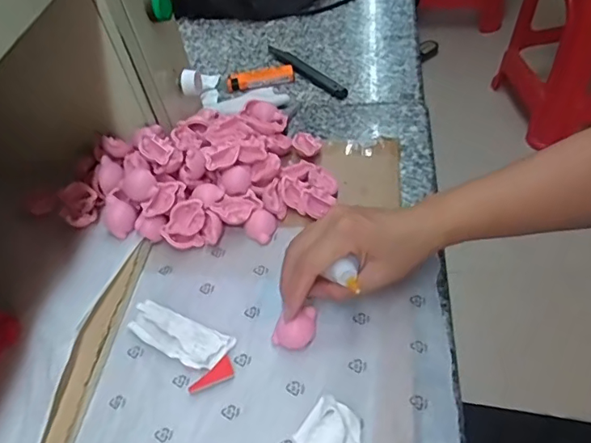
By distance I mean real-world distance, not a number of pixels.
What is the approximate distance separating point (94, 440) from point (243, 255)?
0.18m

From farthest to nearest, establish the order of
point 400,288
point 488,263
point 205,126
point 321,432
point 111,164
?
point 488,263, point 205,126, point 111,164, point 400,288, point 321,432

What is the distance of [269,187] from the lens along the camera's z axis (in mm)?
458

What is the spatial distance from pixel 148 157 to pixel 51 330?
164 millimetres

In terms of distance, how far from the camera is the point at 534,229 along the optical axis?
0.40 meters

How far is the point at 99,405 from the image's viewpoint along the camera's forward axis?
0.37 m

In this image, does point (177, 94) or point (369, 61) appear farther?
point (369, 61)

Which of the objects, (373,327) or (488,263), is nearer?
(373,327)

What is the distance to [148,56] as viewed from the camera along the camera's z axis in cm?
46.0

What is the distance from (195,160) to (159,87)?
0.285ft

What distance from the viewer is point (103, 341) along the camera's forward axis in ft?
1.28

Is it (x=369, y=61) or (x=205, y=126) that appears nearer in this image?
(x=205, y=126)

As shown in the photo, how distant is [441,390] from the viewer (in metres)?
0.35

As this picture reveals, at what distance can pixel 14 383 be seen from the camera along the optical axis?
0.37 meters

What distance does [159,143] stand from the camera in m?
0.47

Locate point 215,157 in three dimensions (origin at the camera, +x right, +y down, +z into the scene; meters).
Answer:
(-0.072, -0.058, 0.465)

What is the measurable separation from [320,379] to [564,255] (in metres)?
0.23

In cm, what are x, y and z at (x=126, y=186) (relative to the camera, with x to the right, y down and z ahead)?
(-14.6, -3.0, 44.7)

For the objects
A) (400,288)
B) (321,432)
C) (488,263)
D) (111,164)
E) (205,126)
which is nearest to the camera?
(321,432)

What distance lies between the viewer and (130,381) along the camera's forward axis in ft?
1.23

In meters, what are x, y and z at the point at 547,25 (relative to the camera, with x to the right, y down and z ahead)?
(0.840, -0.653, 1.725)

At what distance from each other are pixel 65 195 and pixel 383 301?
293 mm

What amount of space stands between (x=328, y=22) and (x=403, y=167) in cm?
32.0
